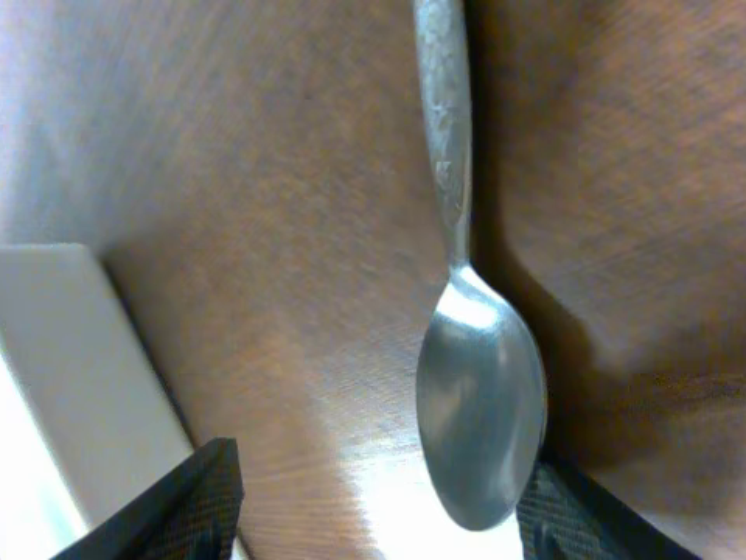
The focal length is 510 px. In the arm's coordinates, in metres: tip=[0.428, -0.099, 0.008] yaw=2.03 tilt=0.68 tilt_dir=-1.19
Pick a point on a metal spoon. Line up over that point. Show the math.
Metal spoon: at (474, 388)
Where the gripper would land: (434, 411)
Gap right in the image ~ 0.015 m
Gap up in the image ~ 0.019 m
Image right, in the arm's axes = (cos(yaw), sin(yaw)) = (cos(2.03), sin(2.03)) = (-0.443, 0.896)
Image up, in the arm's axes = (-sin(yaw), cos(yaw)) = (-0.896, -0.443)
Move = gap right * image right + gap up * image up = 0.015 * (-0.443, 0.896) + 0.019 * (-0.896, -0.443) = (-0.024, 0.005) m
New position = tip + move = (0.428, -0.099) + (-0.024, 0.005) = (0.404, -0.094) m
Distance to move = sqrt((-0.024)**2 + 0.005**2) = 0.025 m
Lined up before the move (within 0.02 m)? 0.025 >= 0.02, so no
